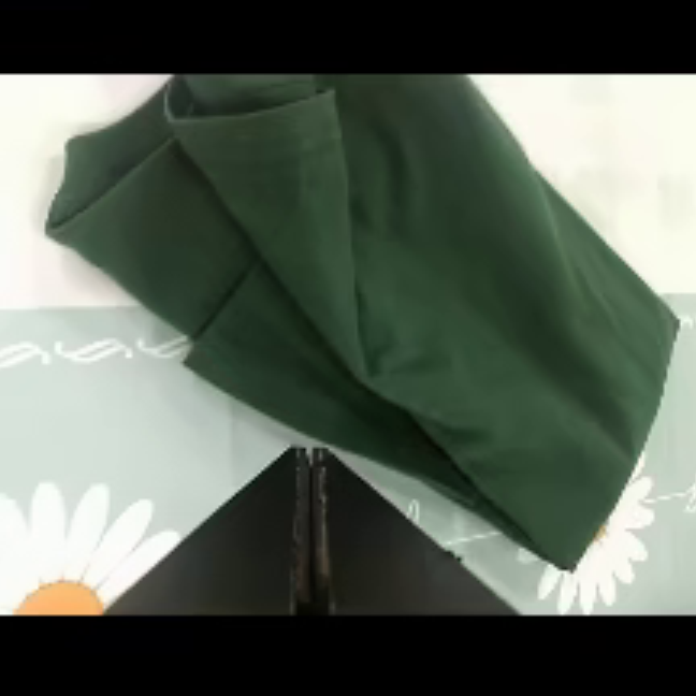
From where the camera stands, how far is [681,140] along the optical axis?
534 mm

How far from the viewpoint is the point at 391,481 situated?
40.6 cm

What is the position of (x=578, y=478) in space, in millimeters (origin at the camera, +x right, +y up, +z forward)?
(132, -75, 448)

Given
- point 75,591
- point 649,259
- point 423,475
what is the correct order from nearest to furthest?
point 75,591 → point 423,475 → point 649,259

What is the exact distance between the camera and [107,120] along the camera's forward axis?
0.334 meters

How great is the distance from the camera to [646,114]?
20.31 inches

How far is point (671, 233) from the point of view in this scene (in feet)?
1.729

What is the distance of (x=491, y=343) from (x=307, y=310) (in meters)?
0.108

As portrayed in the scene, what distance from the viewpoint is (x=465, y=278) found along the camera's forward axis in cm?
41.5

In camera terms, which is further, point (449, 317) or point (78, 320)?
point (449, 317)

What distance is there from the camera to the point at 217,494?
0.356m

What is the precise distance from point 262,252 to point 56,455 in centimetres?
13.1

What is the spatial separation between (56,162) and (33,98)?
27mm

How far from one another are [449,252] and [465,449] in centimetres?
10.4

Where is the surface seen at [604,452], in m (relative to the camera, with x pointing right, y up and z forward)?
(0.149, -0.061, 0.454)

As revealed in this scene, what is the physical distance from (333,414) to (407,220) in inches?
4.25

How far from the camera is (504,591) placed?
44.5cm

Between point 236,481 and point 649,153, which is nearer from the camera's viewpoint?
point 236,481

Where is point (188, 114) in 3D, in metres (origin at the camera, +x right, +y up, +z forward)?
(-0.073, 0.107, 0.352)

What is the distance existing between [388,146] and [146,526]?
0.723ft

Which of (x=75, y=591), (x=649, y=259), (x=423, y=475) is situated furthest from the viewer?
(x=649, y=259)

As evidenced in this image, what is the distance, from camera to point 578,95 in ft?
1.587

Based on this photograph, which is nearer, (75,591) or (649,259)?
(75,591)
